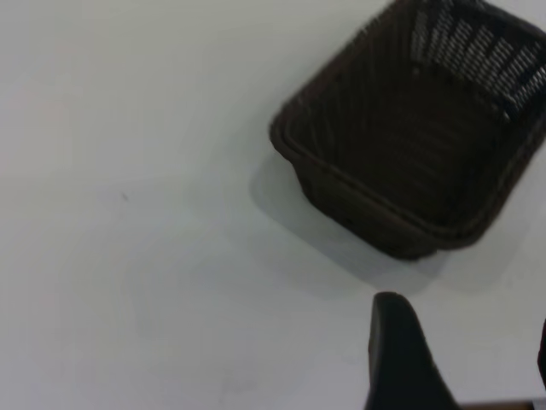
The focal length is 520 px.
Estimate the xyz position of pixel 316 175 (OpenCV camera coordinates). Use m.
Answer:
(0.031, -0.029, 0.430)

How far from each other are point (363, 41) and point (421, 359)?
1.448 feet

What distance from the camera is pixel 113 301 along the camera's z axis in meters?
0.443

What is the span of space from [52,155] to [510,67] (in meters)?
0.470

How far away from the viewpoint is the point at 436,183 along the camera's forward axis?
20.56 inches

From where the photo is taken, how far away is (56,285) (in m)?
0.445

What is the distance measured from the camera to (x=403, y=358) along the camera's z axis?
9.5cm

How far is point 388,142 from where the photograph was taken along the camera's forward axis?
0.544 metres

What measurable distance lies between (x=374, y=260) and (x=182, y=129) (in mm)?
238

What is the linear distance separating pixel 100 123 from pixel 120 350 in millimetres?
240

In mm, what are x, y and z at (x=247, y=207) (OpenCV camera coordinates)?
(-30, -4, 506)

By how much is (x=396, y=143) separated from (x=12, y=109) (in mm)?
394

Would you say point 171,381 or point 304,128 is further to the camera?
point 304,128

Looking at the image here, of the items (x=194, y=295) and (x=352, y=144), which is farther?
(x=352, y=144)

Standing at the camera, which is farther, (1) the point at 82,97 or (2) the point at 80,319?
(1) the point at 82,97

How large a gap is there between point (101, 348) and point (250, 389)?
0.406 feet

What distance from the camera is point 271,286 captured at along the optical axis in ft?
1.527

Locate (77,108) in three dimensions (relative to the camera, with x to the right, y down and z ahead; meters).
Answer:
(-0.209, -0.107, 0.547)

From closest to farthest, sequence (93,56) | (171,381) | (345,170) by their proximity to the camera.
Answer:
(171,381) → (345,170) → (93,56)

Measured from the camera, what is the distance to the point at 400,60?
0.562 metres

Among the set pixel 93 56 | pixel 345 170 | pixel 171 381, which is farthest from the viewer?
pixel 93 56

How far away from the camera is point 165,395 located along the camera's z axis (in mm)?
408

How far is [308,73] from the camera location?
1.991 feet
